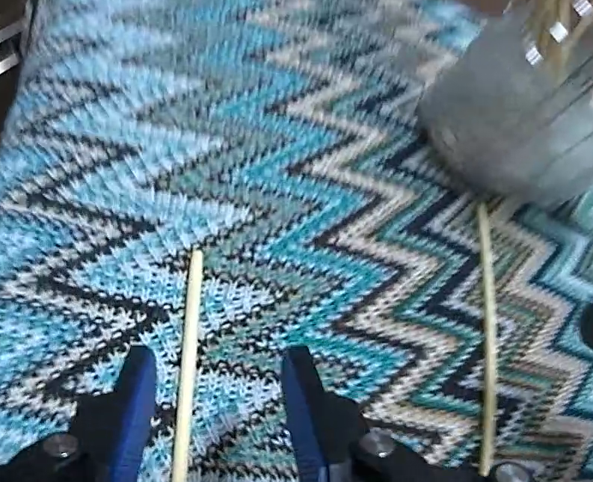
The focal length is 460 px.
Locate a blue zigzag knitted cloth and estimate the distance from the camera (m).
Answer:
[227,109], 0.226 m

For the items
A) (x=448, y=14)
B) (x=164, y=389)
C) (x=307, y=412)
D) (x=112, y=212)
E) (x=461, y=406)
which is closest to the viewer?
(x=307, y=412)

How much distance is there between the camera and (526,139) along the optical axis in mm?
229

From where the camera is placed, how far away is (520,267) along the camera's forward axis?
0.849 feet

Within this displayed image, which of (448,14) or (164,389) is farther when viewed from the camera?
(448,14)

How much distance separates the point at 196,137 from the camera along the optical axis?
0.211 m

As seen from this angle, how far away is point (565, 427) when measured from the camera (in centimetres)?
22.3

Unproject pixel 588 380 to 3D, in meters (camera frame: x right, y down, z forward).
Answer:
(0.194, 0.088, 0.245)

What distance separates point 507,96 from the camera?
0.710 feet

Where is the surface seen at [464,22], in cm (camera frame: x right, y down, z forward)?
(15.9, -19.5, 36.6)

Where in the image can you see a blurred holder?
(549, 116)

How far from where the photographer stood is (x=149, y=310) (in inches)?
6.61

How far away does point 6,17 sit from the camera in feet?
0.794

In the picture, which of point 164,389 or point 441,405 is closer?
point 164,389

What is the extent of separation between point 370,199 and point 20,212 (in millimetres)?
166

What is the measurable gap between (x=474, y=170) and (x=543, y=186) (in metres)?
0.056

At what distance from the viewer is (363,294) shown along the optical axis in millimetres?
208

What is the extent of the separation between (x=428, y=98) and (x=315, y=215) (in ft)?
0.389

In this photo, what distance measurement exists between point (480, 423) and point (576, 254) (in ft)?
0.537
